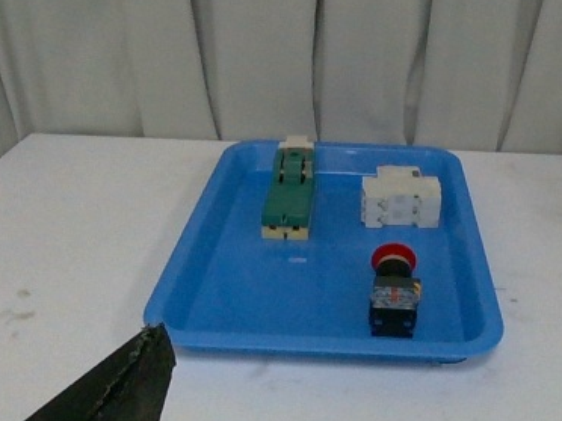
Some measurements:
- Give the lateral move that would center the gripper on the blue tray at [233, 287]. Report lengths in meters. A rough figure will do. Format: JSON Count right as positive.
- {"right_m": -0.11}
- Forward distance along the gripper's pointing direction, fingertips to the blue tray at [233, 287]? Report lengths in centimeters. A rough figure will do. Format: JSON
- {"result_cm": 33}
